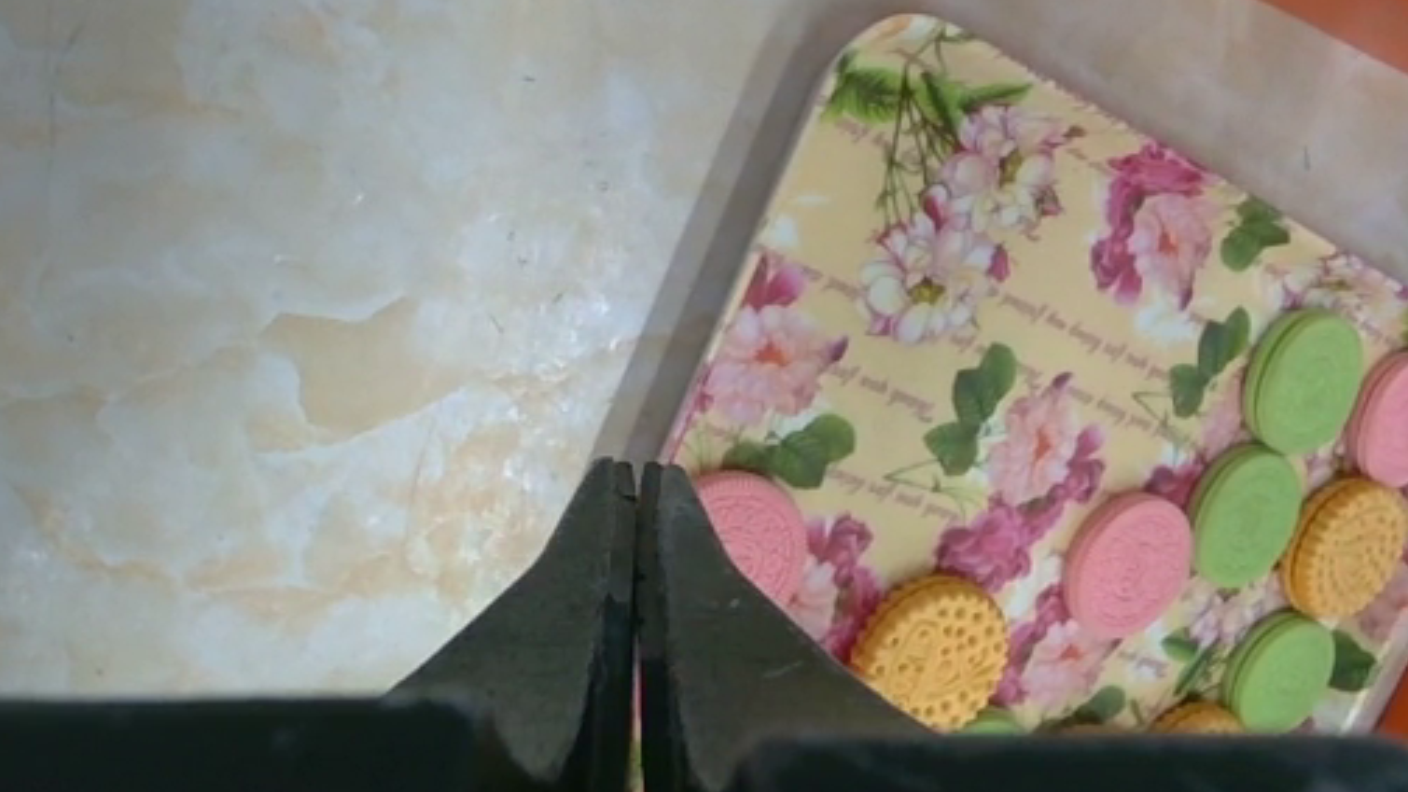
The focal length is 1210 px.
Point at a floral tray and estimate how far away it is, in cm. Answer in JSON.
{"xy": [1009, 289], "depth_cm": 31.6}
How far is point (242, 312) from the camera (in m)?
0.242
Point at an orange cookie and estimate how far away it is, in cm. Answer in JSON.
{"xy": [927, 653], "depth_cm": 32.2}
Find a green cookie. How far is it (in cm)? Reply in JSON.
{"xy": [1249, 491], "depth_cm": 36.5}
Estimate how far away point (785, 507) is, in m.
0.297
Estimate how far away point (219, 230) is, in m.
0.236
